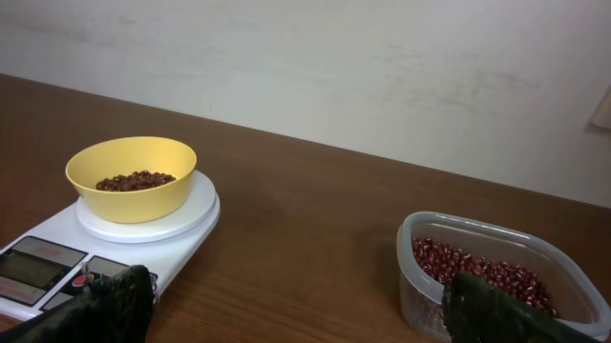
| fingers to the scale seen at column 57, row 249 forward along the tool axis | 15.5 centimeters. |
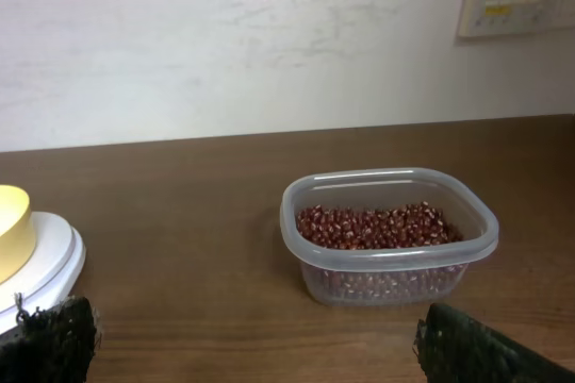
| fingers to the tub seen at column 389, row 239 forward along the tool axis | 18.0 centimeters. |
